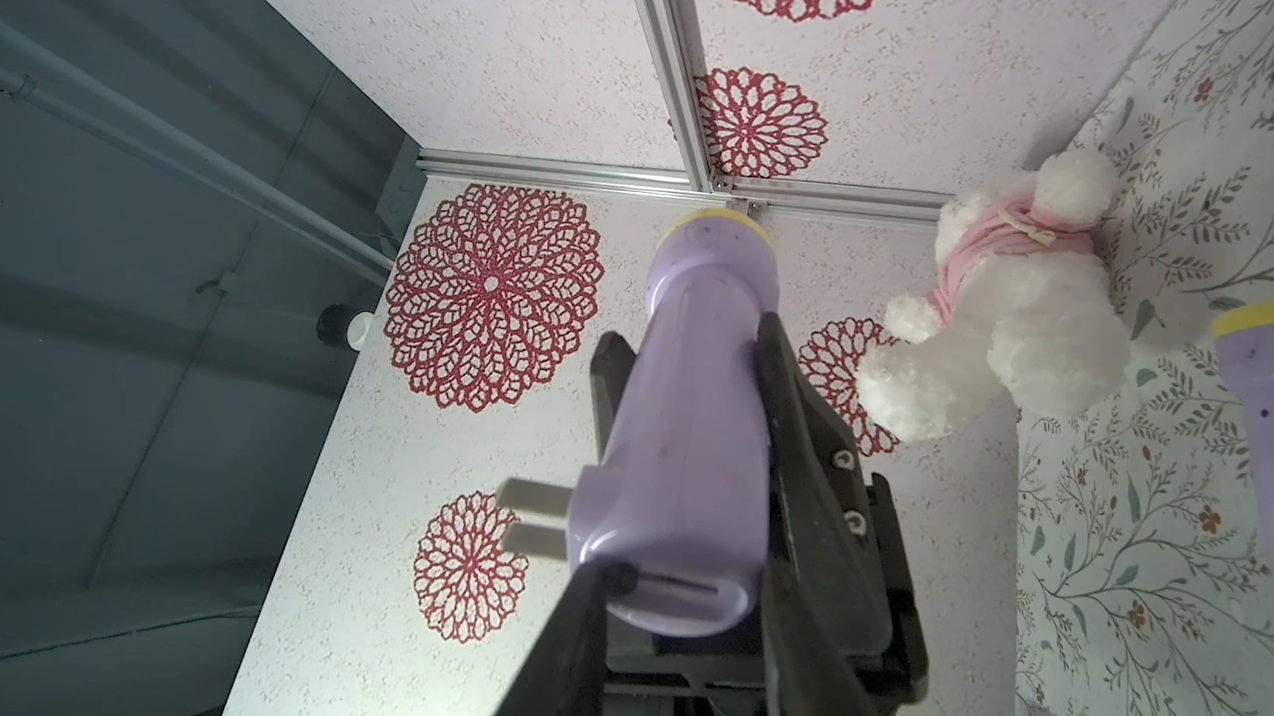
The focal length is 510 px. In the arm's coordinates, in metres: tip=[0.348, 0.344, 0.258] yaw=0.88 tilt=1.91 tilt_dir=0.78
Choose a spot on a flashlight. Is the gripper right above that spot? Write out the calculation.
Flashlight: pixel (695, 408)
Spot straight below the gripper: (687, 594)
Gap right in the picture ≈ 0.023 m
Gap up in the picture ≈ -0.023 m (as if seen from straight overhead; perspective puts the point's pixel above the landing spot)
Picture right, in the arm's axes = (cos(yaw), sin(yaw)) = (cos(0.88), sin(0.88)) = (0.637, 0.771)
Picture up, in the arm's axes = (-sin(yaw), cos(yaw)) = (-0.771, 0.637)
Move = gap right * picture right + gap up * picture up = 0.023 * (0.637, 0.771) + (-0.023) * (-0.771, 0.637) = (0.032, 0.003) m
New position = tip + move = (0.348, 0.344) + (0.032, 0.003) = (0.380, 0.347) m
Distance to move = sqrt(0.032^2 + 0.003^2) = 0.032 m
Lined up (within 0.02 m)? 0.032 >= 0.02, so no
